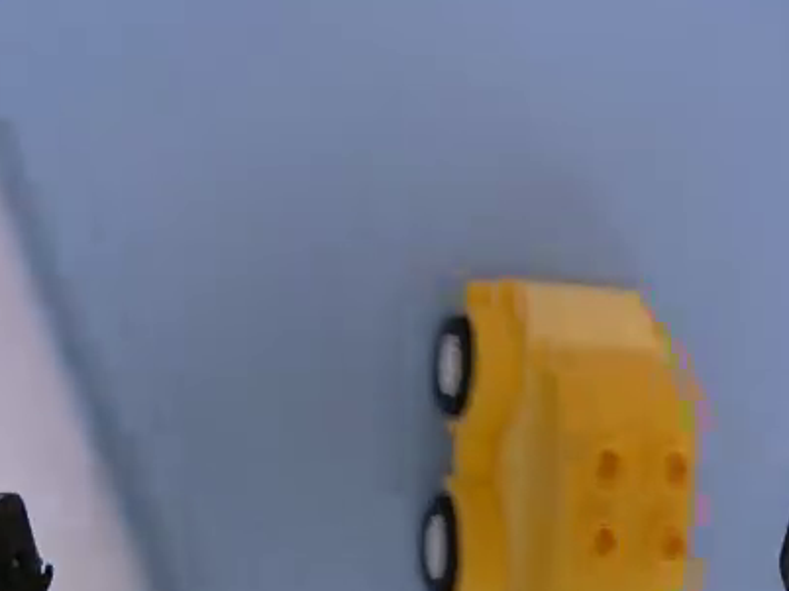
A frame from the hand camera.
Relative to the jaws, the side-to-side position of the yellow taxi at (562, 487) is 3.3 cm to the right.
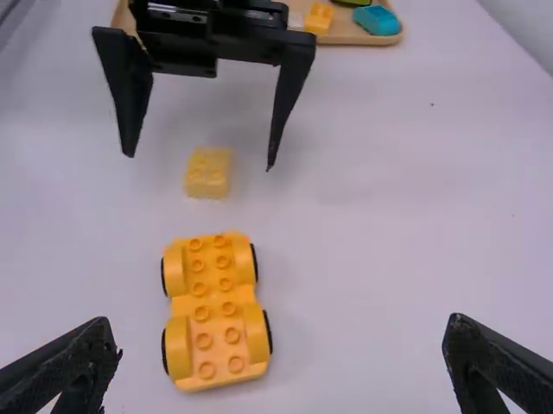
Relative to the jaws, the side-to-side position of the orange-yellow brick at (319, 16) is 5.1 cm to the right.
